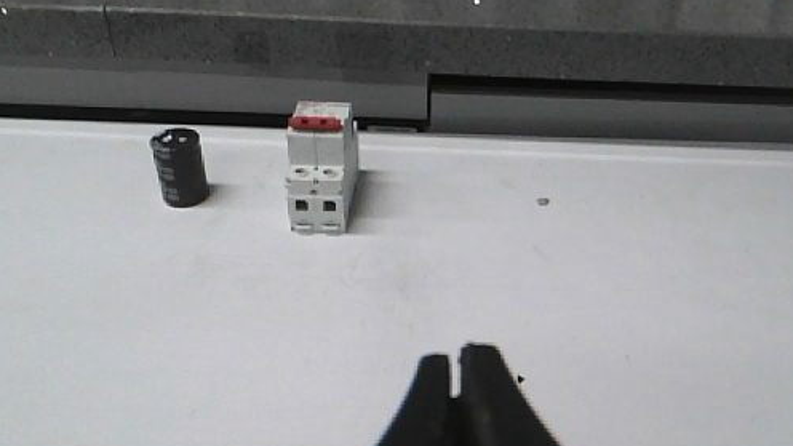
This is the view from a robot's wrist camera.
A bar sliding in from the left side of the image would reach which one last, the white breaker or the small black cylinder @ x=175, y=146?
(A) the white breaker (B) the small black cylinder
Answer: (A)
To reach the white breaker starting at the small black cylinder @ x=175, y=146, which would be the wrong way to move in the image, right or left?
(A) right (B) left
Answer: (B)
